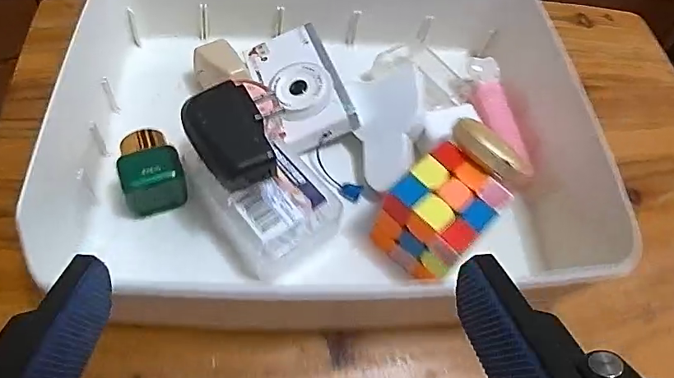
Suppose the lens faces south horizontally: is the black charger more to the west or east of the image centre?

East.

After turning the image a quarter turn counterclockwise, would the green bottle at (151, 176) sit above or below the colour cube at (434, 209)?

Below.

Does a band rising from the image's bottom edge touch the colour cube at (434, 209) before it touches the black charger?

Yes.

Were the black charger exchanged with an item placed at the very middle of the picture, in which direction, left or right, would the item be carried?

Left.

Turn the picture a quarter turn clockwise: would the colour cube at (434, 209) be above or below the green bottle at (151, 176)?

Below.

